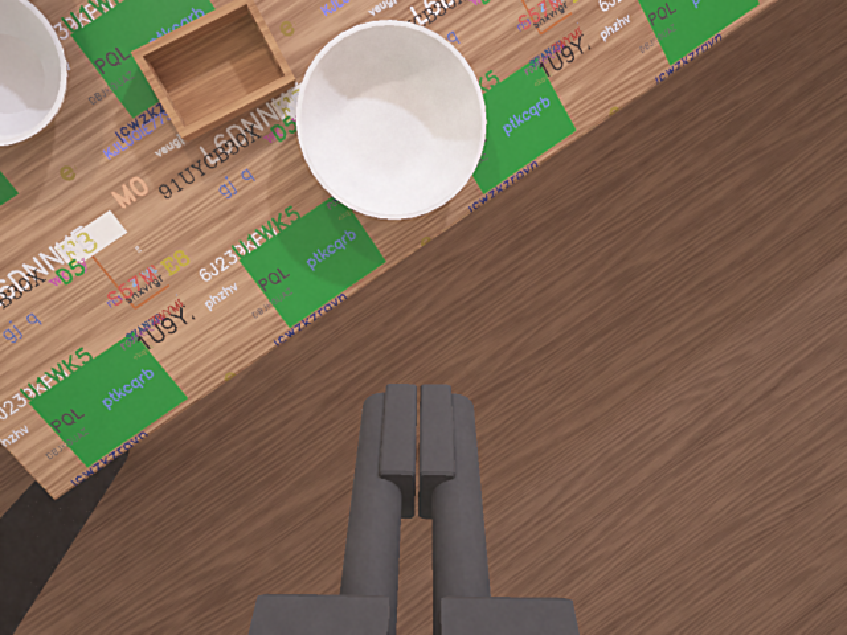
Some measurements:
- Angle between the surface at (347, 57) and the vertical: 40°
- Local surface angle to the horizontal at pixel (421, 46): 57°
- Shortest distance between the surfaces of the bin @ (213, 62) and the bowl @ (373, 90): 0.007 meters
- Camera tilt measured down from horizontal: 75°
